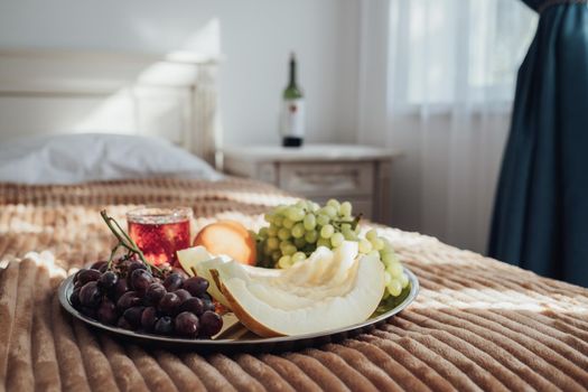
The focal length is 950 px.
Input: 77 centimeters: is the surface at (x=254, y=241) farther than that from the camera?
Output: yes
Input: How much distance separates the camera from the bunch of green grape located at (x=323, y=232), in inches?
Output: 48.1 inches
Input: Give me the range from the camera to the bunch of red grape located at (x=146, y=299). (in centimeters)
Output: 103.9 centimeters
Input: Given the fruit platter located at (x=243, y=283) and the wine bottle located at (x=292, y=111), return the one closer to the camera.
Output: the fruit platter
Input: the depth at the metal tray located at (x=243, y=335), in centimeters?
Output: 104.7 centimeters
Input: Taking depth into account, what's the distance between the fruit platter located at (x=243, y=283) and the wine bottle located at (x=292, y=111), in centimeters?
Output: 212.7 centimeters
